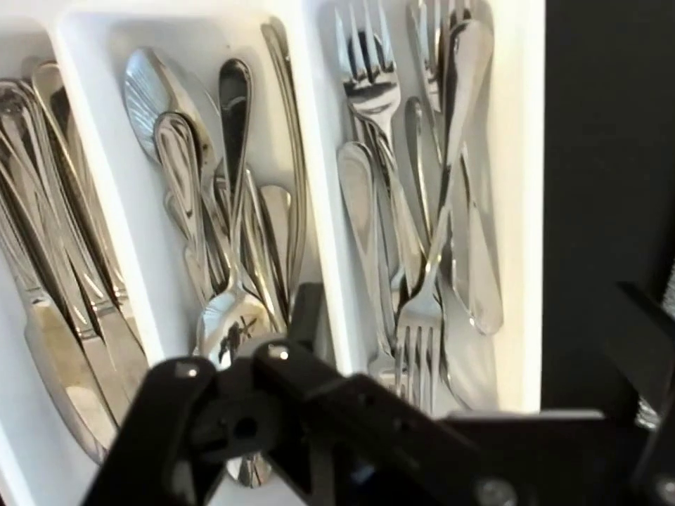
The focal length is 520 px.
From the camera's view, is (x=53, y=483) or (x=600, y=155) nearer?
(x=600, y=155)

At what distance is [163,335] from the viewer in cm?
26.4

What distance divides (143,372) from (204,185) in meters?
0.111

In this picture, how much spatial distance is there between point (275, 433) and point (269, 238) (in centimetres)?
16.3

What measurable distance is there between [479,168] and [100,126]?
0.563 feet

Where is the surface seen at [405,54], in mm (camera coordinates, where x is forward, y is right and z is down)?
(237, 31, -92)

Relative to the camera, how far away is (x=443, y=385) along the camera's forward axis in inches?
11.98

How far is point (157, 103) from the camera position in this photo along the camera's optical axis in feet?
0.776

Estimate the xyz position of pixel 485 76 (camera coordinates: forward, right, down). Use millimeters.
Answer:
(238, 69, -83)

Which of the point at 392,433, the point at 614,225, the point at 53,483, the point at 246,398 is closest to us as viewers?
the point at 392,433

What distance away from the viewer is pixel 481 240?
10.20 inches

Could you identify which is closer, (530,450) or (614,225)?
(530,450)

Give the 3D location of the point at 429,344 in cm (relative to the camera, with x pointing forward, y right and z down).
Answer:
(29.3, 5.3, 5.2)

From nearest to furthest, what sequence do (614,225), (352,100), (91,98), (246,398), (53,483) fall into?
(246,398)
(91,98)
(352,100)
(614,225)
(53,483)

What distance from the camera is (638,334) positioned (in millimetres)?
133

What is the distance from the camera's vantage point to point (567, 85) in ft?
0.821

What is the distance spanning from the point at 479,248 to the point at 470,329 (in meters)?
0.053

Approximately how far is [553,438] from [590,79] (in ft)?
0.716

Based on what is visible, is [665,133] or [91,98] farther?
[665,133]

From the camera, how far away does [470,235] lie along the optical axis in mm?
262

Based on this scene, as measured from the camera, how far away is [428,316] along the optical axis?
0.285m

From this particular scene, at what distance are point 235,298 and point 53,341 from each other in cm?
10.3

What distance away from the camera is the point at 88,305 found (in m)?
0.282
